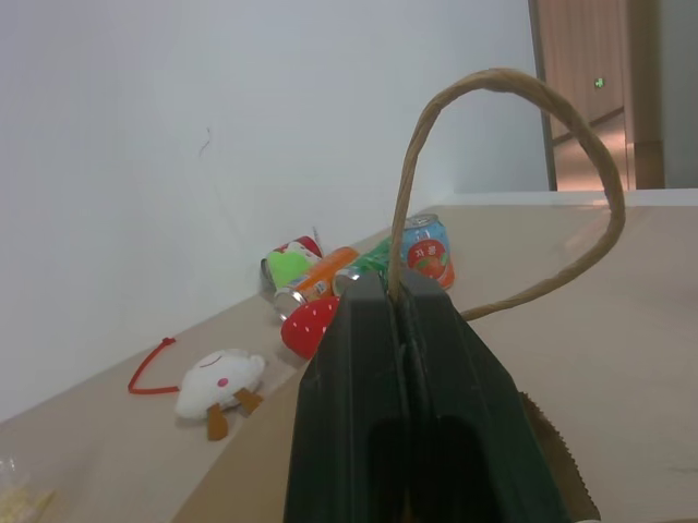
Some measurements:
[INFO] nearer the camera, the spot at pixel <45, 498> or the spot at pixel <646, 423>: spot at pixel <646, 423>
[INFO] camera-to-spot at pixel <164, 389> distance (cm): 49
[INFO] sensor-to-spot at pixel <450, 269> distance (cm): 55
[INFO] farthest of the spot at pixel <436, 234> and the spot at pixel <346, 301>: spot at pixel <436, 234>
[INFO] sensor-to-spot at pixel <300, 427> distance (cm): 6
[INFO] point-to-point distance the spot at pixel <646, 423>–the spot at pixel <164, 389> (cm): 46
